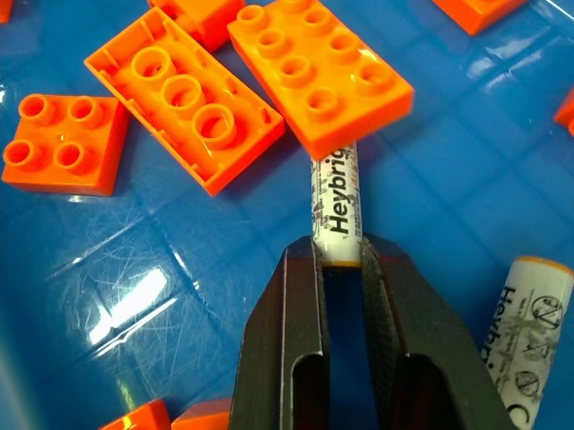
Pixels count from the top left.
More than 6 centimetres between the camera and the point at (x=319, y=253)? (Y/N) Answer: Y
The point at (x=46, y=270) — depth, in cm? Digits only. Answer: 11.1
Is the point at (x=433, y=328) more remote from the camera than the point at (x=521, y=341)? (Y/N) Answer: N
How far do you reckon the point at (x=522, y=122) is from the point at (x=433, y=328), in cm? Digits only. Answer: 9.2
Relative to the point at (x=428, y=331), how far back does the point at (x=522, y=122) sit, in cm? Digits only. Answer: 5.5
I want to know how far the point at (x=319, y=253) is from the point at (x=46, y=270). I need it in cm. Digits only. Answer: 8.7
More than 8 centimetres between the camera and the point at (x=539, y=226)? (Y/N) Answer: Y
